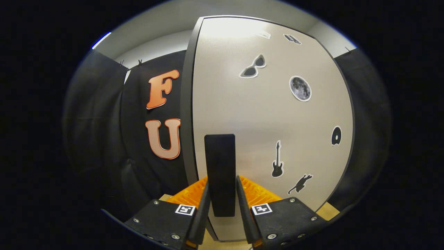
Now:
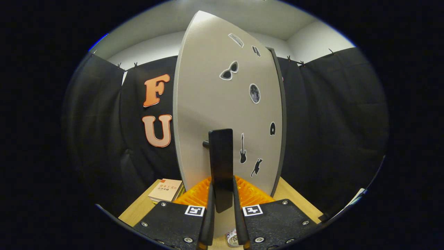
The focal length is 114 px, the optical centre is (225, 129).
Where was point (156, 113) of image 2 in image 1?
[162, 117]
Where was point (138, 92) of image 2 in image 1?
[142, 92]
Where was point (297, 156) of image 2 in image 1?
hidden
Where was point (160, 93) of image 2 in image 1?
[167, 92]
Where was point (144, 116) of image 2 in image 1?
[148, 121]
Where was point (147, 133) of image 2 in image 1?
[152, 142]
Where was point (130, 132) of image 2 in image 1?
[132, 138]
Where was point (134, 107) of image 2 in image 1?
[137, 111]
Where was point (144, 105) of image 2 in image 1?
[147, 106]
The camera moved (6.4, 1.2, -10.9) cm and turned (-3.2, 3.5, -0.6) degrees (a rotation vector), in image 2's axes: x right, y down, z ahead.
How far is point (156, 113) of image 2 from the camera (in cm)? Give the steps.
In image 1: (162, 117)
Lens distortion: too large to triangulate
Depth by eye ≈ 72.9 cm
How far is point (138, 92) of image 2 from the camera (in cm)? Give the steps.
In image 1: (142, 92)
Lens distortion: too large to triangulate
Depth by eye ≈ 72.5 cm
